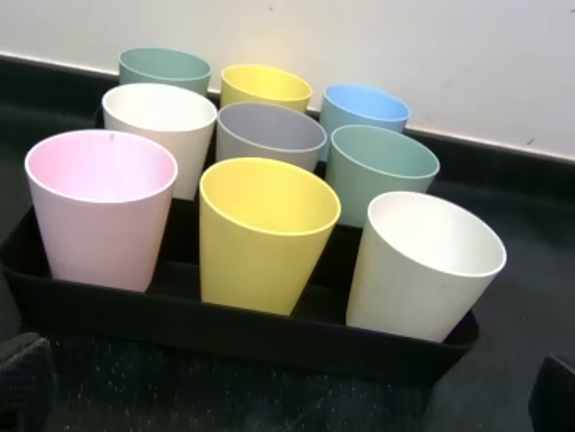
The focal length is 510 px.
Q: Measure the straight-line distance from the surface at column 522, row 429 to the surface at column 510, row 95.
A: About 347 mm apart.
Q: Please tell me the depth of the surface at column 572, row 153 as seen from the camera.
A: I'd estimate 561 mm.
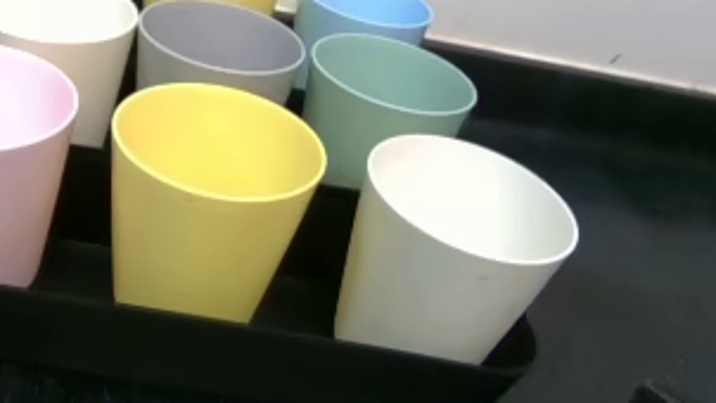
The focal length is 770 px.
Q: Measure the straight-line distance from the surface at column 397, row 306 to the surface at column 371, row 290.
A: About 11 mm apart.
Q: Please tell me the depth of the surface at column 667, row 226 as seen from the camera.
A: I'd estimate 518 mm.
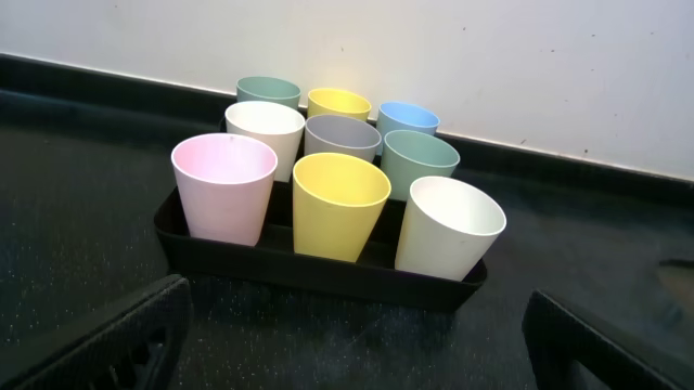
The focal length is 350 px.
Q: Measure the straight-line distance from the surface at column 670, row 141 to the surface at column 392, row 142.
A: About 493 mm apart.
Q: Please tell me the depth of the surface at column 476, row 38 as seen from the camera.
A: I'd estimate 455 mm.
